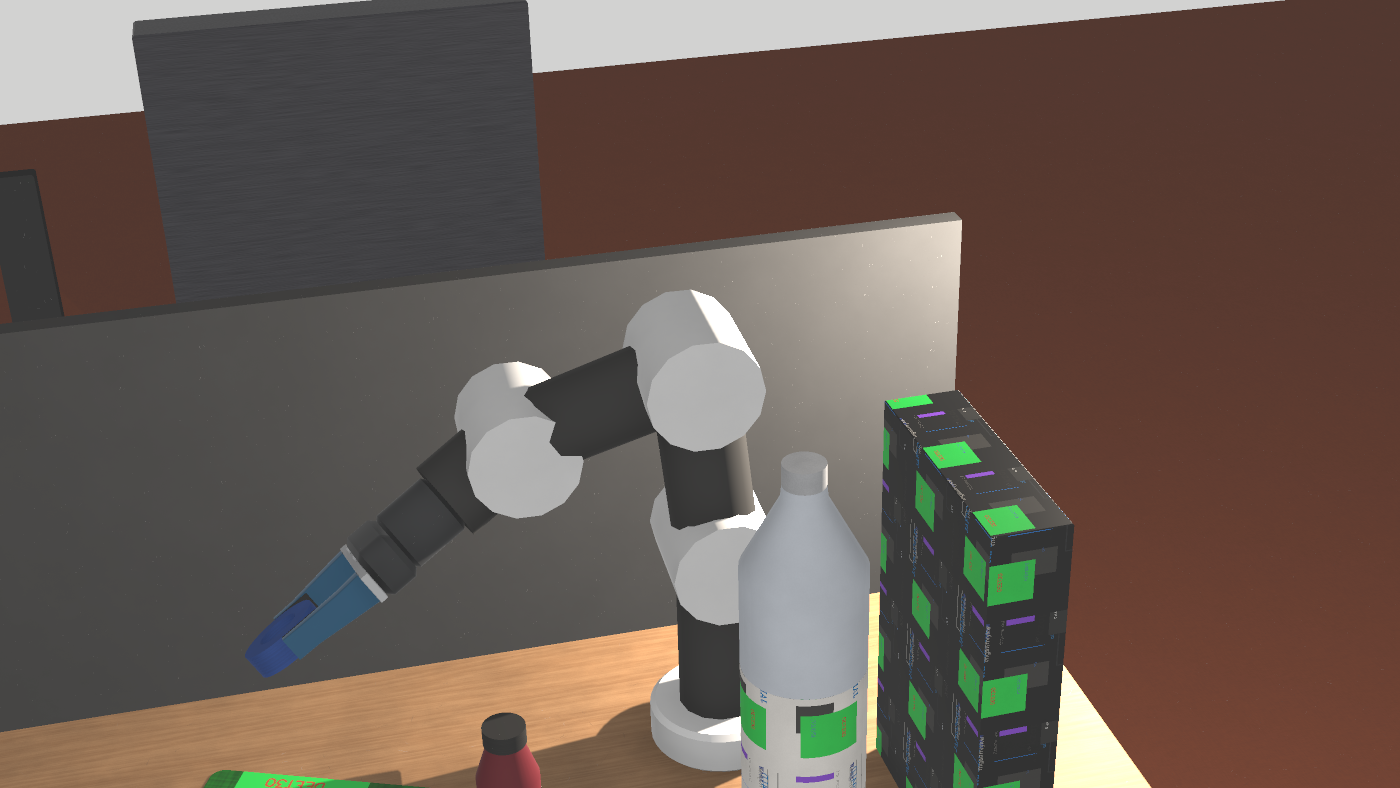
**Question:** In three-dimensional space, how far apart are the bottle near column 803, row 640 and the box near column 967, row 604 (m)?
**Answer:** Approximately 0.11 metres.

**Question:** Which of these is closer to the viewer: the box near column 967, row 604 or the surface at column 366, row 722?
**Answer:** The box near column 967, row 604.

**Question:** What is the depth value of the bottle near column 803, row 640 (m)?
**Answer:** Approximately 1.23 metres.

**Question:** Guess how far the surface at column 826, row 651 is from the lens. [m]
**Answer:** Approximately 1.23 metres.

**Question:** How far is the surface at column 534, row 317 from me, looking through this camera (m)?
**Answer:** Approximately 1.61 metres.

